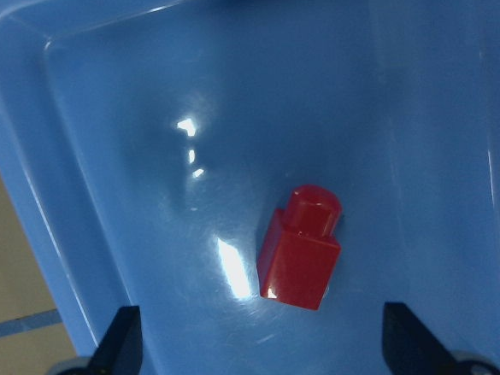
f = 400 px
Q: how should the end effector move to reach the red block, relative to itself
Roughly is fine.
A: It needs 2 cm right, 2 cm up and 3 cm forward.
